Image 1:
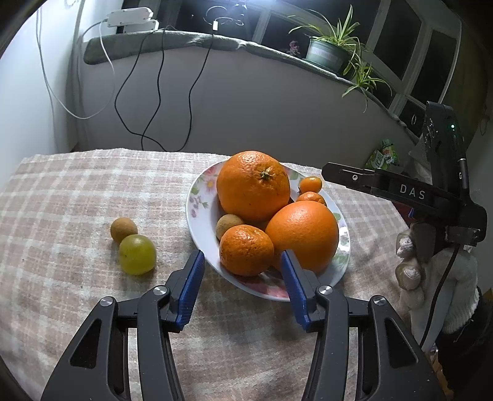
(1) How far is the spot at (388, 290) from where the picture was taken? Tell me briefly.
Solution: 0.188 m, roughly.
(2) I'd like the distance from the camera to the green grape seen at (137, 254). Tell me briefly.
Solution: Around 0.126 m.
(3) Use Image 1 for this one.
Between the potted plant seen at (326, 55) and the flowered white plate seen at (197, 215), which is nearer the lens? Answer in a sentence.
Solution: It looks like the flowered white plate is nearer.
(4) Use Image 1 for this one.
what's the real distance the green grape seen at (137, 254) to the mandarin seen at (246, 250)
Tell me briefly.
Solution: Best guess: 0.084 m.
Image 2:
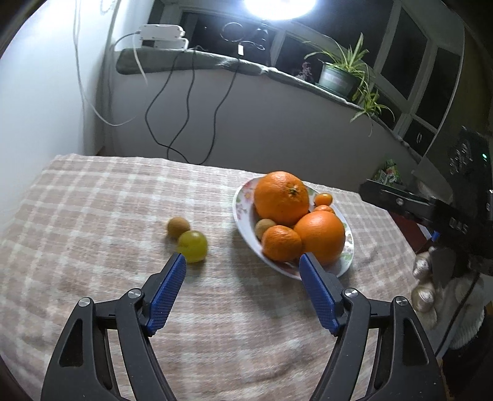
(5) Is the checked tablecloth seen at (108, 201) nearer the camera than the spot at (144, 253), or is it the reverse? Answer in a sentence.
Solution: The spot at (144, 253) is in front.
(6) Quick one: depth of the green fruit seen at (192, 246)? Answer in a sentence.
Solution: I'd estimate 0.177 m.
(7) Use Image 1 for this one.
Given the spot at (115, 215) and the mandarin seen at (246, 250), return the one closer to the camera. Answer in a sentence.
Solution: That's the mandarin seen at (246, 250).
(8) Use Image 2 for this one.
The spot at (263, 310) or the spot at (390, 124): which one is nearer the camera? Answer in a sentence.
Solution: The spot at (263, 310) is the nearer one.
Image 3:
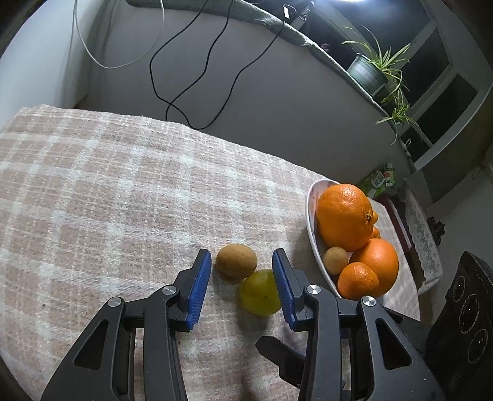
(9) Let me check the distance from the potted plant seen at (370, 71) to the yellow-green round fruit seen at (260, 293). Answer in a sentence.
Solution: It comes to 0.724 m.
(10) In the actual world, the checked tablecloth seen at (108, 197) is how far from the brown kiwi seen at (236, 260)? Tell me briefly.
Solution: Roughly 0.105 m in a straight line.
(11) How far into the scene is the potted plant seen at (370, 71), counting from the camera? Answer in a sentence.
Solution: The camera is 0.411 m from the potted plant seen at (370, 71).
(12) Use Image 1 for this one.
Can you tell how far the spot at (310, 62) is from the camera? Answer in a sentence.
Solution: It's about 0.470 m away.
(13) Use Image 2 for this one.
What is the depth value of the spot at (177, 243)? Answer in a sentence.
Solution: The depth is 0.184 m.
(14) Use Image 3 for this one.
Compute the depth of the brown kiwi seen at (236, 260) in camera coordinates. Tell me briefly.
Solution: Close to 0.123 m.
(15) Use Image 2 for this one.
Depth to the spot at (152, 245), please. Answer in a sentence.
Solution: It's about 0.191 m away.
